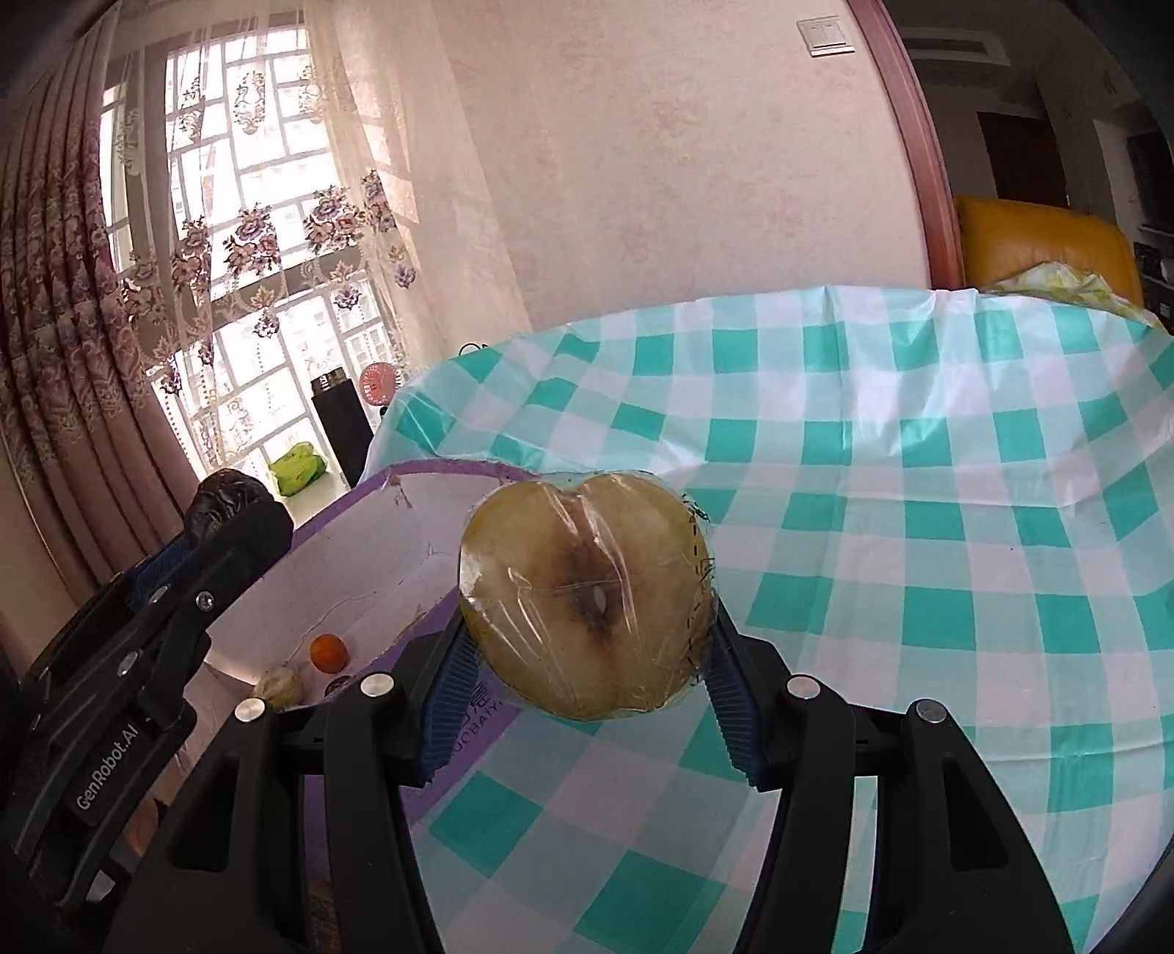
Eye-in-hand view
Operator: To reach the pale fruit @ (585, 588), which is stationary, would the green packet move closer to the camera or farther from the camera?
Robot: Closer
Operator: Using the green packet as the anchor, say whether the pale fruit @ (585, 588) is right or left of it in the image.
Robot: Right
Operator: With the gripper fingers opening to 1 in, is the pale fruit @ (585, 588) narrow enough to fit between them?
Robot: No
